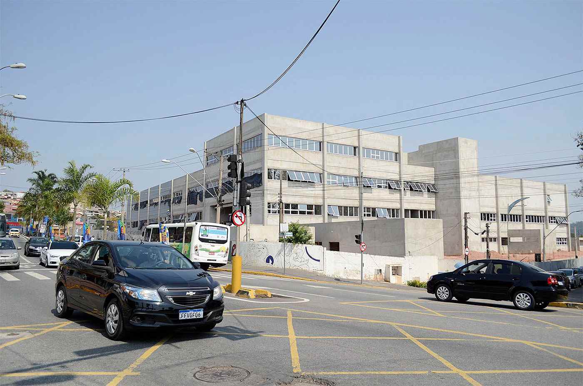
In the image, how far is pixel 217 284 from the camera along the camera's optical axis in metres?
7.81

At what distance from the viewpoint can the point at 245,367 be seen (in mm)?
5836

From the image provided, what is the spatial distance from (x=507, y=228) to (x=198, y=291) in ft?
235

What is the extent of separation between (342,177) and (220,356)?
48364 mm

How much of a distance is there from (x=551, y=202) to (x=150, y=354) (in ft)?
289

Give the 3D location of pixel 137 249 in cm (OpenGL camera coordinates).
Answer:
(-296, -109, -843)

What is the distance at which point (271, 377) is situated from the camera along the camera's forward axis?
5457mm

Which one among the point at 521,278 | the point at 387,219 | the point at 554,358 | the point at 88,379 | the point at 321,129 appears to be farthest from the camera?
the point at 321,129

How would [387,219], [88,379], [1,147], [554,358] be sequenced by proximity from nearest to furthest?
[88,379], [554,358], [1,147], [387,219]

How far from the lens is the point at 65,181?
50.7 metres

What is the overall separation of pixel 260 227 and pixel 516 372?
38.8 m

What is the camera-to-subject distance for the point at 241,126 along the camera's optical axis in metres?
18.1

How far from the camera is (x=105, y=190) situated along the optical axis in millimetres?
47062

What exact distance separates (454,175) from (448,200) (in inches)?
145

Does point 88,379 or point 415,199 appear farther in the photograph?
point 415,199

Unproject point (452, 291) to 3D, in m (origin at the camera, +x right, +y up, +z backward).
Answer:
(5.41, -3.33, -14.82)

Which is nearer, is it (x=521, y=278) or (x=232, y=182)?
(x=521, y=278)

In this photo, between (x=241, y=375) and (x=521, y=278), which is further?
(x=521, y=278)

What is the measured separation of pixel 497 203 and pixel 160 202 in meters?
55.7

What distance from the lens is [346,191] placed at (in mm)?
54094

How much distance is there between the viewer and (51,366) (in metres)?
5.75

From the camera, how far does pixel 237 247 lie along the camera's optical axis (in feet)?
48.1

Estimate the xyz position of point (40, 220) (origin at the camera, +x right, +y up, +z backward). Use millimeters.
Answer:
(-42176, -4682, -73812)
